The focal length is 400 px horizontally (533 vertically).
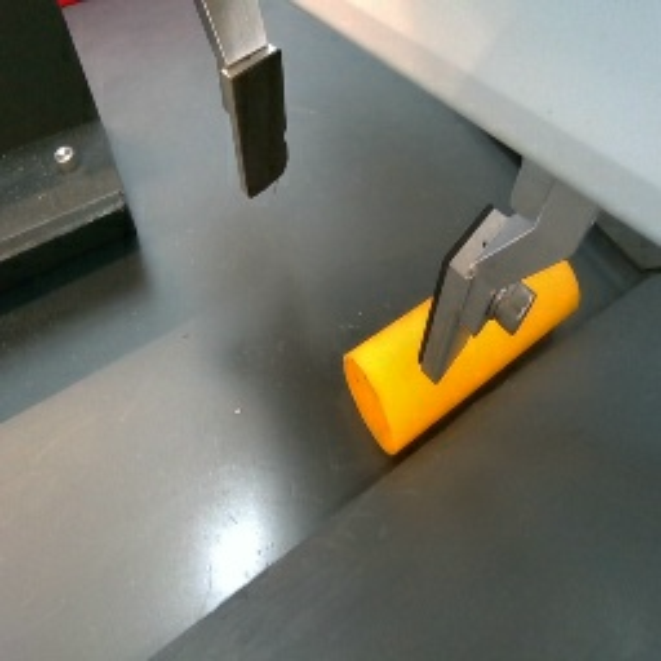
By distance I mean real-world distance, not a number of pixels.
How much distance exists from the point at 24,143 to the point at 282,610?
234 mm

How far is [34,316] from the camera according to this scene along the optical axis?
0.596 ft

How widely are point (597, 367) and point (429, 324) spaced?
0.073 metres

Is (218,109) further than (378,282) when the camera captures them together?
Yes

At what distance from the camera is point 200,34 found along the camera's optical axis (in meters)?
0.293

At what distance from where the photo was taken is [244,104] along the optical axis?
0.143m

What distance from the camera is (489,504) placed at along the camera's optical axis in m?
0.113

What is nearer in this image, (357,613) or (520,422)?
(357,613)

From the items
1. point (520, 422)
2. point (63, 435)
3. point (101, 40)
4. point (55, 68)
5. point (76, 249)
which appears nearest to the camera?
point (520, 422)

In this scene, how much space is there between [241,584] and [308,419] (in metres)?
0.051

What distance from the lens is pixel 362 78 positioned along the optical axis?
271mm

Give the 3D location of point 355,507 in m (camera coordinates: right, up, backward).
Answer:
(0.011, -0.044, -0.133)

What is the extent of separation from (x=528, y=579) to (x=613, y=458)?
0.134 feet

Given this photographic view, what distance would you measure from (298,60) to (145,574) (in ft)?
0.829

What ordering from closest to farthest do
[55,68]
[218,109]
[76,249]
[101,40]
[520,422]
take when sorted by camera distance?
[520,422], [76,249], [55,68], [218,109], [101,40]

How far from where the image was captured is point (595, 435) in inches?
4.68

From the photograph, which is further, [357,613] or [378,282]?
[378,282]

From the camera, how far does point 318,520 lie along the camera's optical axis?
146 mm

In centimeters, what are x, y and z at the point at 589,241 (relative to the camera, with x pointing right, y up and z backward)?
(13.8, 3.5, -20.7)

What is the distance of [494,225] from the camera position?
0.346 ft

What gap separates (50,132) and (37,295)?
8.4cm

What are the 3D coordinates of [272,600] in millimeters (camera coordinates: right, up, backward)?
(-15, -59, -116)

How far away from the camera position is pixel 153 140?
23.9cm
